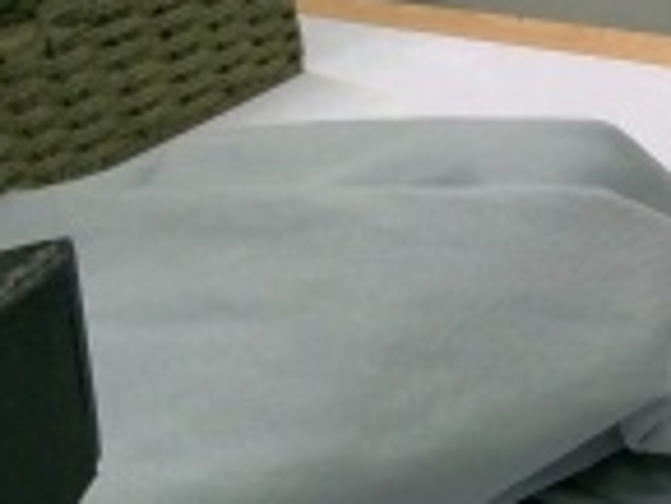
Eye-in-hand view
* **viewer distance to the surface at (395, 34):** 0.609m
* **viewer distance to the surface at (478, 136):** 0.235m
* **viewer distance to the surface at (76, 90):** 0.474m
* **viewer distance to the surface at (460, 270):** 0.198m
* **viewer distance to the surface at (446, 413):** 0.186m
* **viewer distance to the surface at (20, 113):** 0.459m
